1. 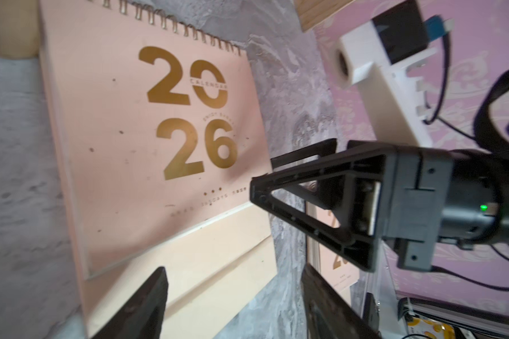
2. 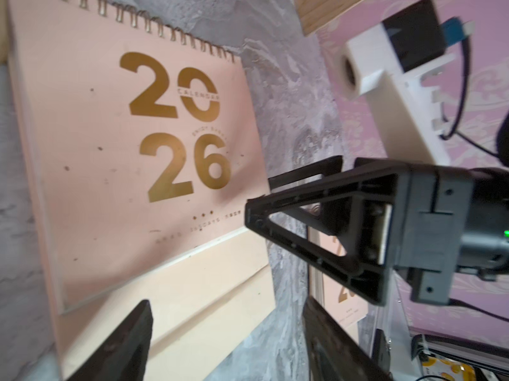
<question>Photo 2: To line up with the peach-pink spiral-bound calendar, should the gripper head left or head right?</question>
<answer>Left</answer>
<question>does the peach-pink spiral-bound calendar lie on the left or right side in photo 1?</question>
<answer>Left</answer>
